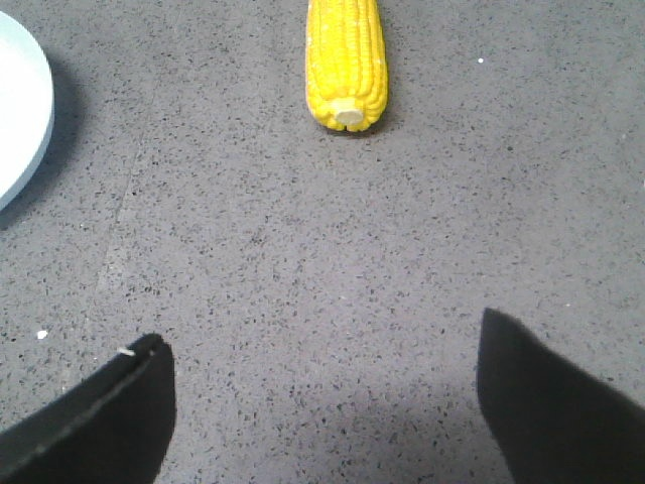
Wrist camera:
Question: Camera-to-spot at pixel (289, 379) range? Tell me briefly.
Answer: Maybe 24.4 centimetres.

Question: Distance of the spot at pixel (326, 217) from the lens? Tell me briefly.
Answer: About 29.1 centimetres.

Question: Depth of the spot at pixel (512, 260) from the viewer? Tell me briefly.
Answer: 27.4 centimetres or so.

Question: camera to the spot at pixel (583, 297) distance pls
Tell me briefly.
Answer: Maybe 26.2 centimetres.

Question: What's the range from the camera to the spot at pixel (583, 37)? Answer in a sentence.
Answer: Its depth is about 36.7 centimetres.

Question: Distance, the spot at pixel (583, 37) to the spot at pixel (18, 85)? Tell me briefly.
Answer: Roughly 40.1 centimetres.

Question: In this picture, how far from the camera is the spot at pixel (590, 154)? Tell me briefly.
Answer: Depth: 31.1 centimetres.

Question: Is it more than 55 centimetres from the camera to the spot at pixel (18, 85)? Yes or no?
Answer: No

